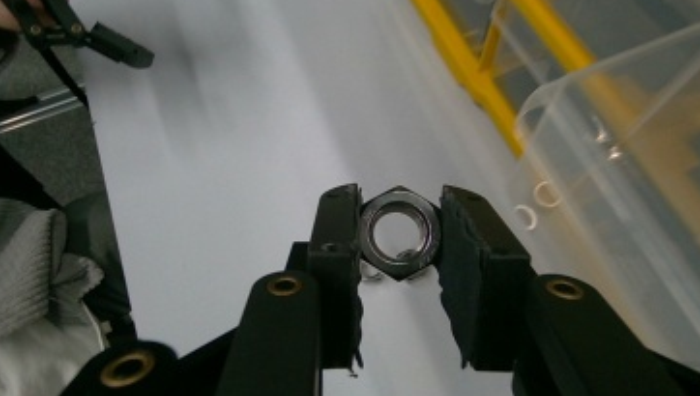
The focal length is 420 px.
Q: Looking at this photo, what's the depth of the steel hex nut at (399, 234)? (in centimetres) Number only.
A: 31.8
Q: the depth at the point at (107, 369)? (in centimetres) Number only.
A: 5.6
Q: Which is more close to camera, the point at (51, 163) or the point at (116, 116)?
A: point at (116, 116)
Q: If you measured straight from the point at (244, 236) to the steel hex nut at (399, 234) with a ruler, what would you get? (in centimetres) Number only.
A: 12.0
